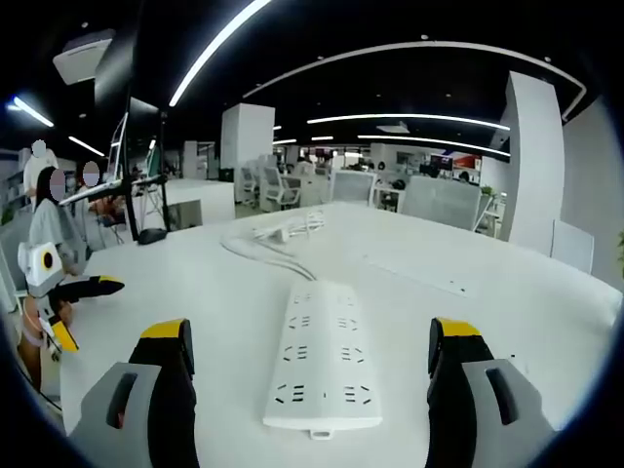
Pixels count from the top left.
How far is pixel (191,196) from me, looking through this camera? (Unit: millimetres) 1763 millimetres
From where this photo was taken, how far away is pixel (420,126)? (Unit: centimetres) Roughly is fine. 370 centimetres
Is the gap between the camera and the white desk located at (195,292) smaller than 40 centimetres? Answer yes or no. yes
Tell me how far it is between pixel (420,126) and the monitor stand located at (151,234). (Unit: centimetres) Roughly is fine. 497 centimetres
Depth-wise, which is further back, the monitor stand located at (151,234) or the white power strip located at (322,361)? the monitor stand
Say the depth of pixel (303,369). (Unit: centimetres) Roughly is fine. 15 centimetres
